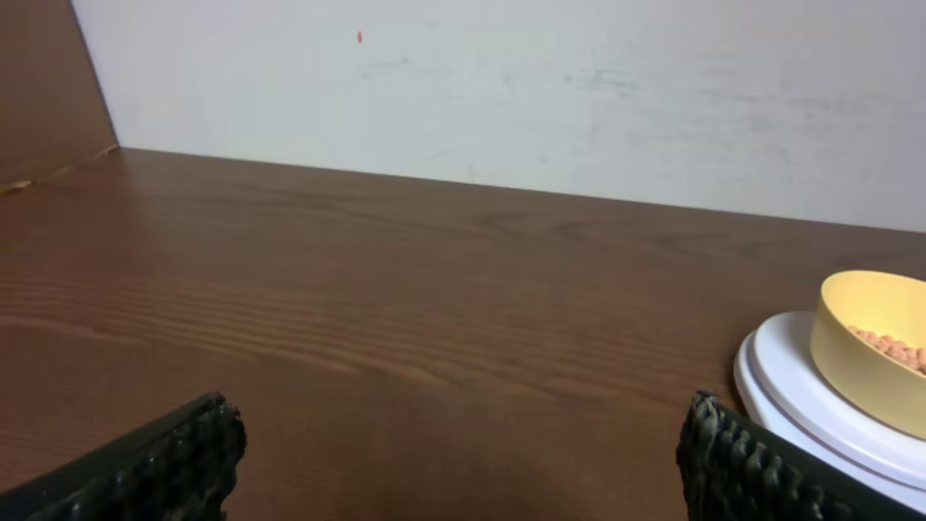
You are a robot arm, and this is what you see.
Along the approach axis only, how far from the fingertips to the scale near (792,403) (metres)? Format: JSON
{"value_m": 0.143}
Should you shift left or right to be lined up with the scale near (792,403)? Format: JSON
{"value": "right"}
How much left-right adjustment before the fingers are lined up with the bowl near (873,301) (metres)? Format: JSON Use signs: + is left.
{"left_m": -0.281}
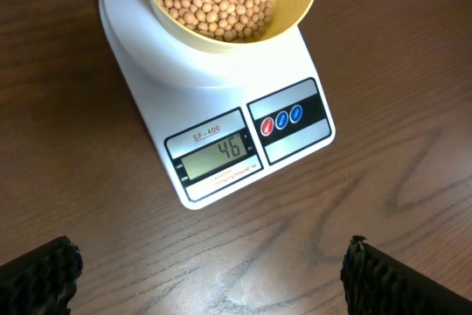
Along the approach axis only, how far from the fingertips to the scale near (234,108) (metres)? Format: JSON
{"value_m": 0.151}
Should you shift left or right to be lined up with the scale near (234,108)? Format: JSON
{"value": "right"}
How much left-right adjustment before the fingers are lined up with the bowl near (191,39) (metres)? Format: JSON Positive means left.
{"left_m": 0.014}
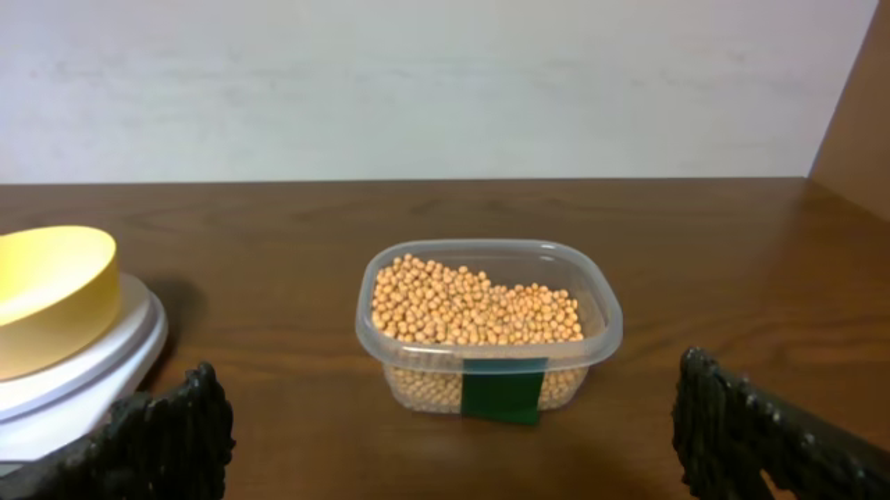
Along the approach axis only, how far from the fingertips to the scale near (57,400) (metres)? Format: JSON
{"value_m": 0.132}
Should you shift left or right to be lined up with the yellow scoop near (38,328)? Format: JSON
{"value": "left"}
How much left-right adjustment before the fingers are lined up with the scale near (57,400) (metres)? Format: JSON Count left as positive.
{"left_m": 0.230}
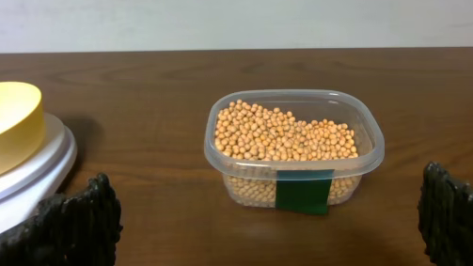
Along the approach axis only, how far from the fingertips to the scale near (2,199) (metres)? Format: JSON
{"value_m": 0.131}
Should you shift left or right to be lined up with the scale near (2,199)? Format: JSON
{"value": "left"}
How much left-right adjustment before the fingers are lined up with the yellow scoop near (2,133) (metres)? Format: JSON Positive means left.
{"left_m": 0.217}
